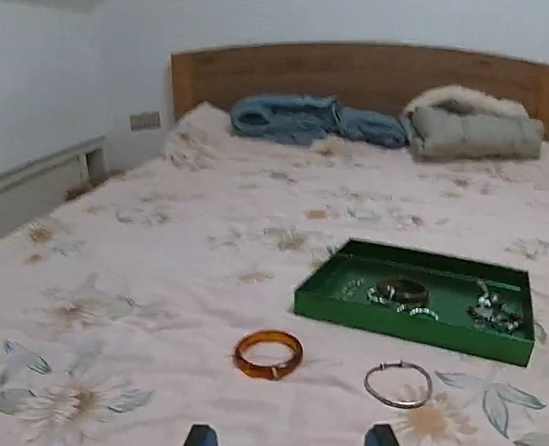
### please estimate depth for the bed near <156, 270>
a. 1.84 meters b. 0.72 meters c. 1.15 meters
b

### Taking the spot at <149, 257> as the closer one, how much farther is the spot at <188, 2>?
a. 1.20 meters b. 2.62 meters
a

### Depth-wise, which is further back, the spot at <247, 235> or the spot at <119, 73>?
a. the spot at <119, 73> b. the spot at <247, 235>
a

### In three-dimensional space, how far apart are the spot at <140, 91> and the bed near <156, 270>?
a. 1.72 meters b. 3.47 meters c. 0.85 meters d. 0.42 meters
a

### What's the range from the camera to the spot at <53, 207>?
a. 1.86 meters b. 0.94 meters c. 1.32 meters d. 0.67 meters
a

### Estimate the true distance between the spot at <119, 73> and the spot at <53, 207>.
a. 0.46 meters b. 0.80 meters
b

### i need the depth for the spot at <399, 96>
a. 1.90 meters b. 0.98 meters c. 0.51 meters d. 3.67 meters
a

### How far does the camera sit from the spot at <140, 91>?
a. 0.96 meters b. 1.44 meters c. 0.64 meters d. 2.15 meters
d

